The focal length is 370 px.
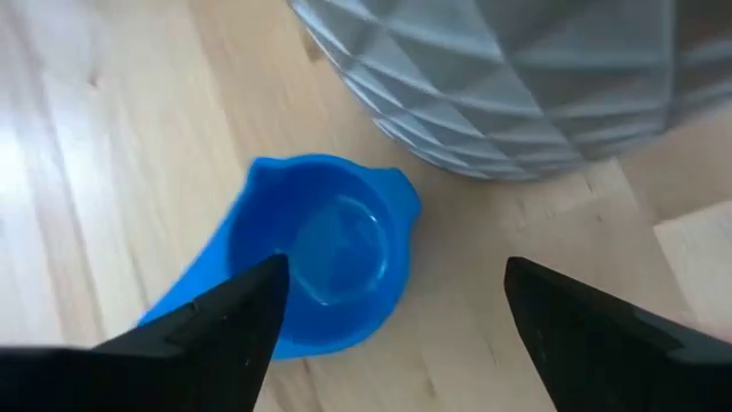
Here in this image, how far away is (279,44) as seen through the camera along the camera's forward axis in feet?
0.55

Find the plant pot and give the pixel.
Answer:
(516, 79)

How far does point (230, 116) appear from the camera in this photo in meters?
0.17

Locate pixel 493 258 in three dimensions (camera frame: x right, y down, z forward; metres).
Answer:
(0.049, 0.020, 0.141)

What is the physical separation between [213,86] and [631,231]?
183mm

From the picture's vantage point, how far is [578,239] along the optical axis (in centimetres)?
13.5

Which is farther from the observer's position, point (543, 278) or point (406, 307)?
point (406, 307)

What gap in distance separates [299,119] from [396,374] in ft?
0.37

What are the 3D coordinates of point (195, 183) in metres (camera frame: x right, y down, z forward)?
(-0.079, -0.010, 0.173)

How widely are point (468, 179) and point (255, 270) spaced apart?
9.1 cm

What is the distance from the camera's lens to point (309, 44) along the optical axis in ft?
0.54

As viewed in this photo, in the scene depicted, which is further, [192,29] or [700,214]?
[192,29]

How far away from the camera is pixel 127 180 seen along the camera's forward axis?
182mm

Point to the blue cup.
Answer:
(326, 252)

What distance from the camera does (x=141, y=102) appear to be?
0.604ft

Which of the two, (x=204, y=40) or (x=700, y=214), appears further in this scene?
(x=204, y=40)

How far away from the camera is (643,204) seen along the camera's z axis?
0.429 feet

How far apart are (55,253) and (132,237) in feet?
0.16

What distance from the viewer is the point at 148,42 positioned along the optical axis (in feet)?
0.61
